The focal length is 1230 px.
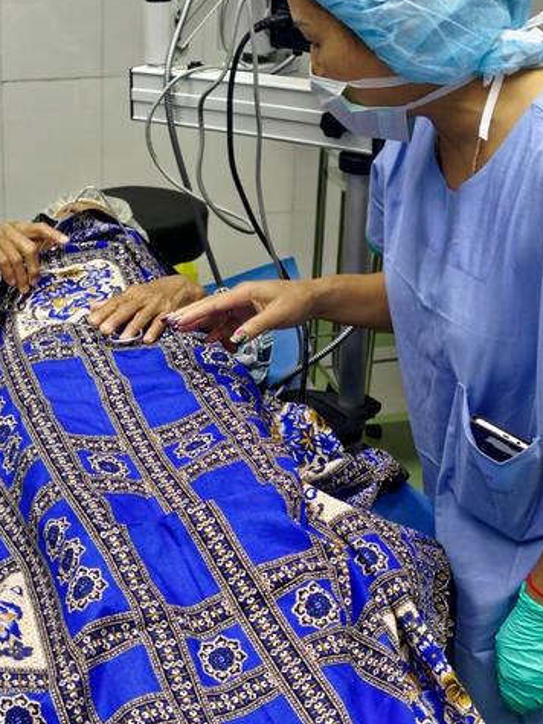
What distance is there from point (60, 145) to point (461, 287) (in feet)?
5.86

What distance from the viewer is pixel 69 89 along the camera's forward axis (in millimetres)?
2963

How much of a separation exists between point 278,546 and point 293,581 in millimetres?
53

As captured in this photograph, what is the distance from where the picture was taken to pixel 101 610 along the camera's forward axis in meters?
1.37

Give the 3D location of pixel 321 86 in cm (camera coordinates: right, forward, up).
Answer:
(6, 145, 33)

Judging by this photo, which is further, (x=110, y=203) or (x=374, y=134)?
(x=110, y=203)

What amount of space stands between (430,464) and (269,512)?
0.83 ft

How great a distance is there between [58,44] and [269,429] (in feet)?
4.88

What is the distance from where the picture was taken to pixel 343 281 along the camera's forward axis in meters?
1.77

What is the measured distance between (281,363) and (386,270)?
2.82ft

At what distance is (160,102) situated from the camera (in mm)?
2008

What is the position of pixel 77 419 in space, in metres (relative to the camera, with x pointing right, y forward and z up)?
(-0.26, 1.66, -0.08)

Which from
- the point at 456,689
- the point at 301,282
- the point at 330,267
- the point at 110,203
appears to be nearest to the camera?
the point at 456,689

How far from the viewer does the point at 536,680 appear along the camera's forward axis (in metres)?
1.48

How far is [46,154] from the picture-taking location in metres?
3.02

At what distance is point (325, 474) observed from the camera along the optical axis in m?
1.77

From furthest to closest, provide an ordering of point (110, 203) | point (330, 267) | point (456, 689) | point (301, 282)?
point (330, 267)
point (110, 203)
point (301, 282)
point (456, 689)

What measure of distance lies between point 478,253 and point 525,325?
4.0 inches

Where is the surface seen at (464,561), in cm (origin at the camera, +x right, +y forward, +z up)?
(24, 156, -25)

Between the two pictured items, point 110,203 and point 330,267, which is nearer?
point 110,203

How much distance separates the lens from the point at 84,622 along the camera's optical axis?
4.47 feet

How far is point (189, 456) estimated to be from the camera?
5.29 ft

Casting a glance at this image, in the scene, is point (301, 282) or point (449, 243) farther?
point (301, 282)
